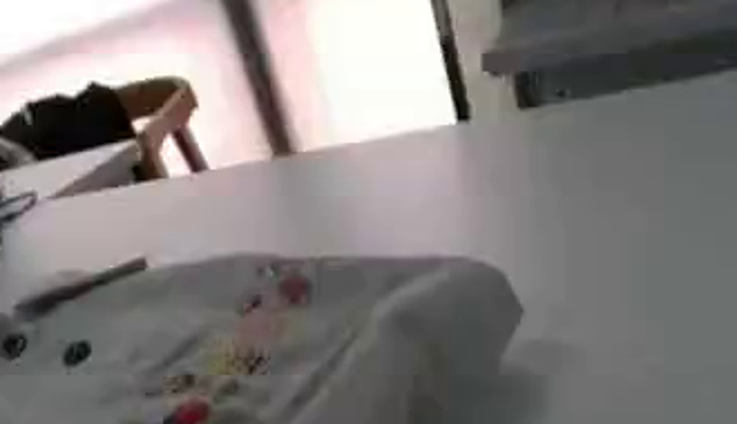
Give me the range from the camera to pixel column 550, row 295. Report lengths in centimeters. 31.2 cm.
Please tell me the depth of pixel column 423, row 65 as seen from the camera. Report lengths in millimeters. 1767 mm.
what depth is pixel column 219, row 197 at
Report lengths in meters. 0.601 m.
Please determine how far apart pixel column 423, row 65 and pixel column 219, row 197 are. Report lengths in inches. 48.6 in.
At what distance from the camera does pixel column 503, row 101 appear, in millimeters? 1632 mm.
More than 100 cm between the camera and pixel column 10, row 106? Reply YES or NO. YES.
